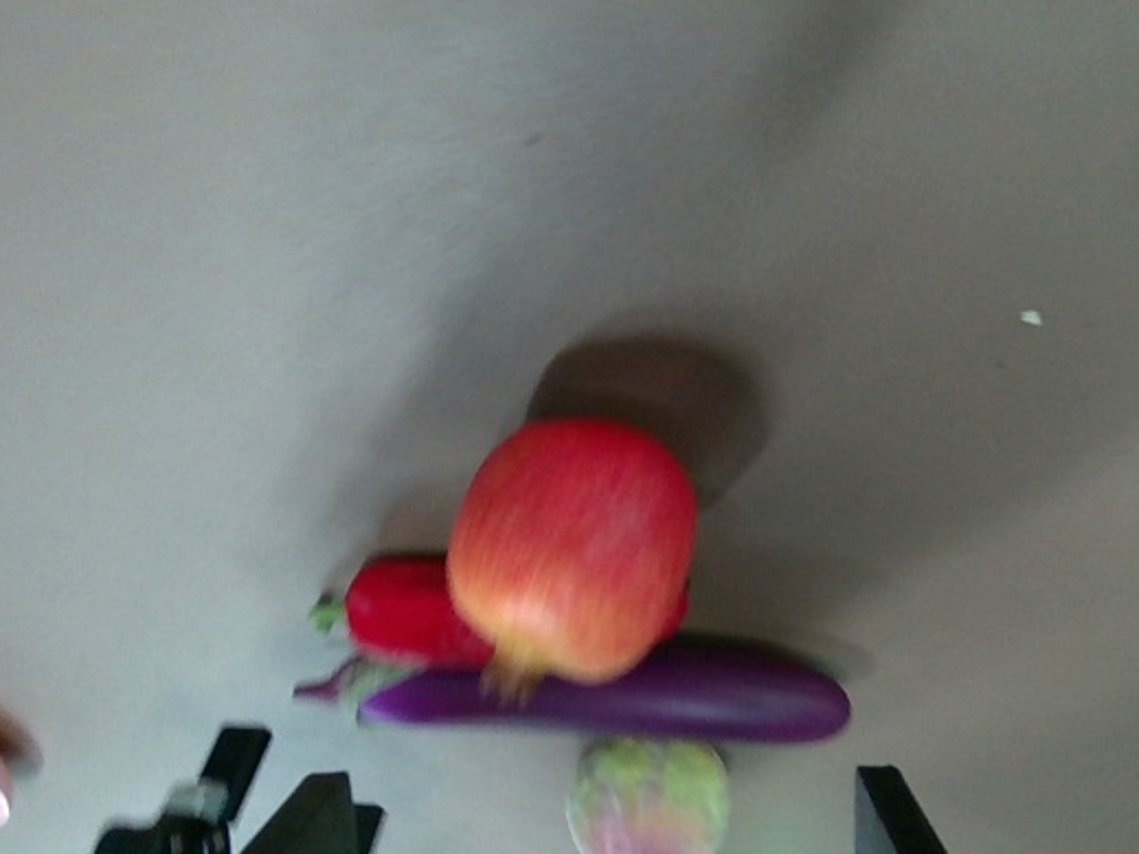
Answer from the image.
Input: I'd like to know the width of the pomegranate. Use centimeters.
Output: 7.0 cm
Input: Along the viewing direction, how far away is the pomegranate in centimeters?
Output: 23.3 cm
